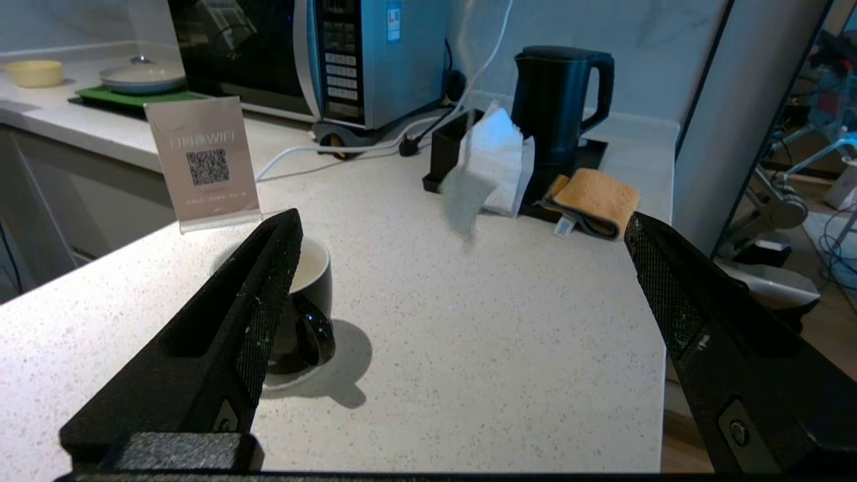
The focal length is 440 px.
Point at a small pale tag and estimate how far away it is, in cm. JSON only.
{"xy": [566, 223], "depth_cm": 58.4}
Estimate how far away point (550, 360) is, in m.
0.40
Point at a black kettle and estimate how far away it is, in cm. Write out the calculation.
Location: (554, 67)
Edge pixels: (558, 165), (565, 47)
Apparent span = sqrt((565 - 558)^2 + (165 - 47)^2) = 118 px
True span ≈ 19.3 cm
Distance = focal length * true span / apparent span = 440 * 19.3 / 118 = 72.0 cm
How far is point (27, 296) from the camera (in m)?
0.43
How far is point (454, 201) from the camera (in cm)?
64.8
